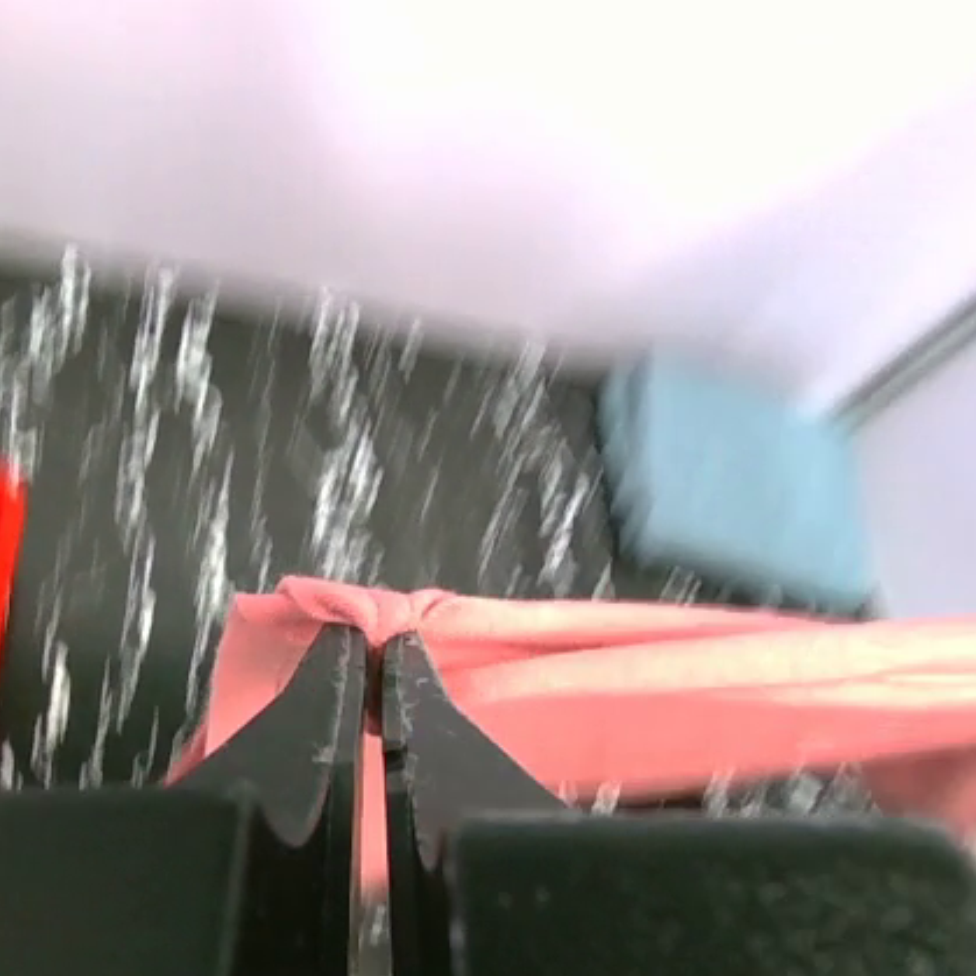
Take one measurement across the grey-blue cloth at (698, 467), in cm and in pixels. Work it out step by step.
True size ≈ 30.0 cm
Endpoints: (596, 432), (862, 525)
Size in pixels = √((862 − 596)² + (525 − 432)²) = 282 px
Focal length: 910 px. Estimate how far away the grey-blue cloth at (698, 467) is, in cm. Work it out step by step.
Distance = focal length × true size ÷ size in pixels = 910 × 30.0 ÷ 282 = 96.8 cm
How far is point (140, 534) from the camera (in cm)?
70.0
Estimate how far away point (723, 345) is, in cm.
98.8
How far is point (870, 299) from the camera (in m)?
0.941
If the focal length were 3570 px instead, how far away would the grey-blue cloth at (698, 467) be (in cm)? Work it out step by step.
Distance = focal length × true size ÷ size in pixels = 3570 × 30.0 ÷ 282 = 379.8 cm
